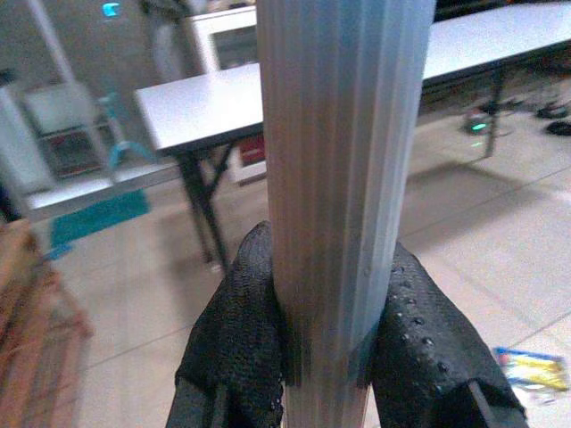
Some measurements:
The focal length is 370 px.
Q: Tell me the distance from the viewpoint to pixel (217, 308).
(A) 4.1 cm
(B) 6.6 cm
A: (B)
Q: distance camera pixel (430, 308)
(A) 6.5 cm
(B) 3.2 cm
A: (A)
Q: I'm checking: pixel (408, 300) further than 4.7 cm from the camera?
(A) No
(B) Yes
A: (B)
